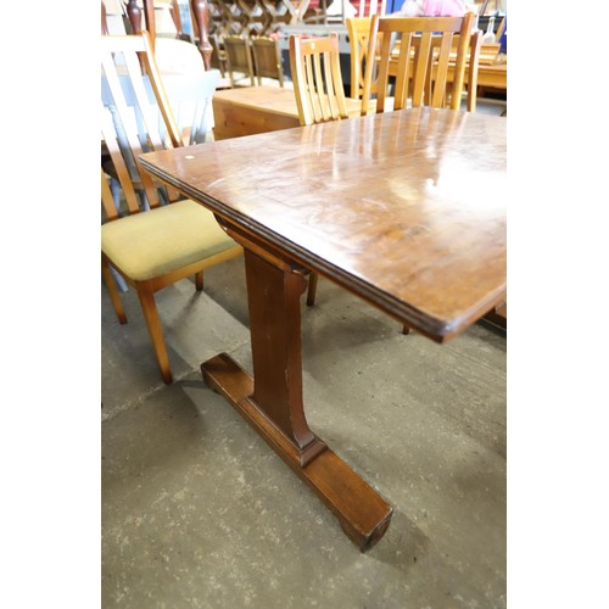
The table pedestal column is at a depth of 1.18 m.
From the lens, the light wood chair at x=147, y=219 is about 1.45 m away.
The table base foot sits 1.20 m from the camera.
